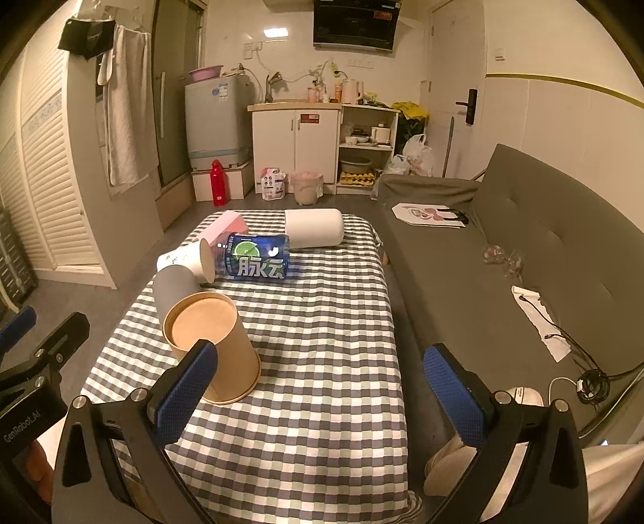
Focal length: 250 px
Depth reading at the spot at pixel [395, 296]? Round it.
=> Approx. 109 centimeters
What's the depth of the spot at pixel [216, 327] in this frame? Round it.
=> Approx. 20 centimeters
What's the camera depth reading for the spot at pixel [432, 278]? Round it.
=> Approx. 74 centimeters
is the spot at pixel [342, 396] closer than 50 centimeters to the camera
=> Yes
The spot at pixel [243, 185] is how far from the camera? Round it.
=> Approx. 196 centimeters
Work out how far the spot at pixel [524, 199] is from the camera's viewpoint. Round it.
=> Approx. 74 centimeters
